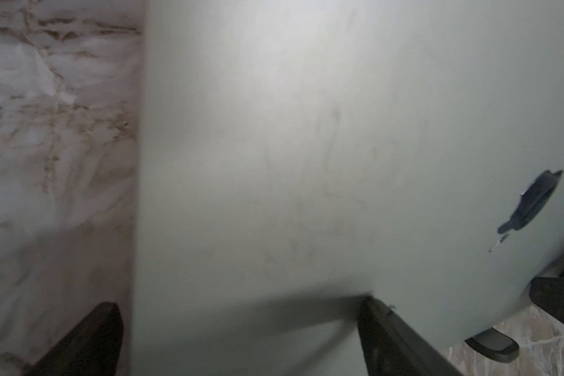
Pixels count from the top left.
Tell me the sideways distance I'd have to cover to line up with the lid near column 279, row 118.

Roughly 7 millimeters right.

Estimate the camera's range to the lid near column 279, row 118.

Roughly 54 millimeters from the viewpoint.

